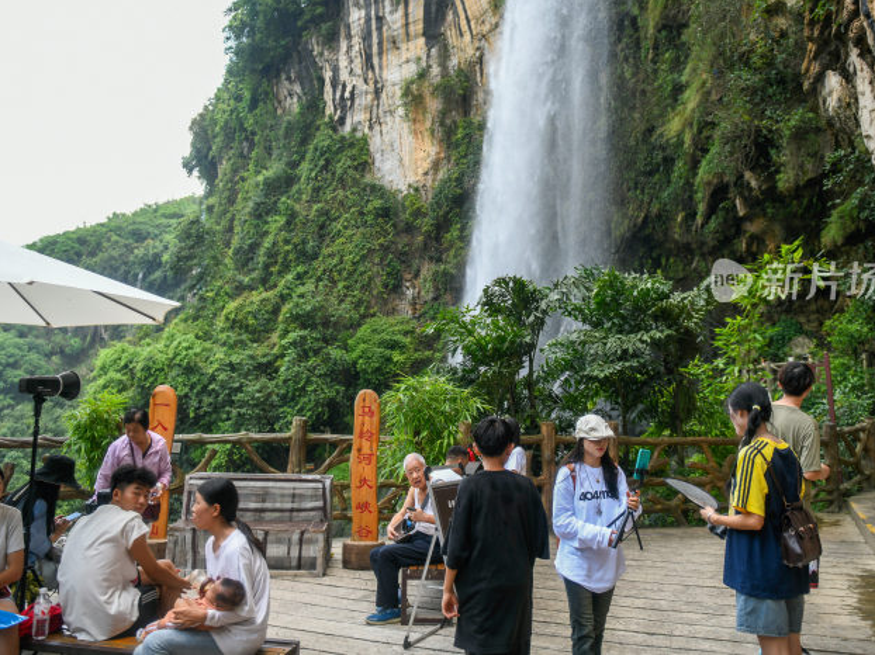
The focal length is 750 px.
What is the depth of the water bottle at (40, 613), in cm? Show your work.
Endpoints: (43, 587), (40, 640)
Physical size ≈ 21.2 cm
Size in pixels = √((43 − 40)² + (640 − 587)²) = 53 px
Depth = focal length × physical size ÷ size in pixels = 750 × 21.2 ÷ 53 = 300.0 cm
